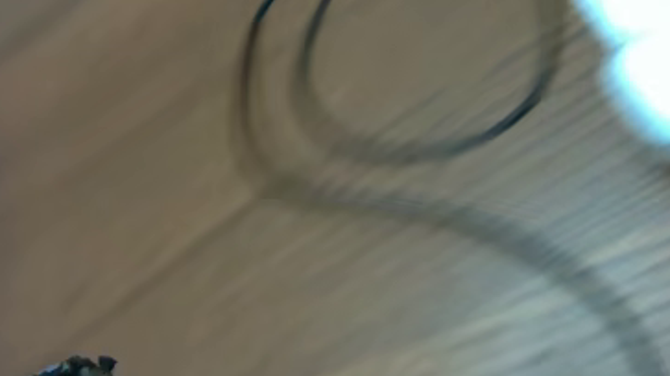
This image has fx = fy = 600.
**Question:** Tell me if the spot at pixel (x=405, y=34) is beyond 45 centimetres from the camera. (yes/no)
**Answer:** no

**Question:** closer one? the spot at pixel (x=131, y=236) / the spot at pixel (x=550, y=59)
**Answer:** the spot at pixel (x=550, y=59)

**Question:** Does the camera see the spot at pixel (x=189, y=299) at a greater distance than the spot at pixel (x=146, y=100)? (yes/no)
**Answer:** no

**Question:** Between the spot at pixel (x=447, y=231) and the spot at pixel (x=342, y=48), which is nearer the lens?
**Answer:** the spot at pixel (x=447, y=231)

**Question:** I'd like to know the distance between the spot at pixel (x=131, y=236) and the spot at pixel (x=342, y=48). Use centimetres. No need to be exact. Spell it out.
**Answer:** eighteen centimetres

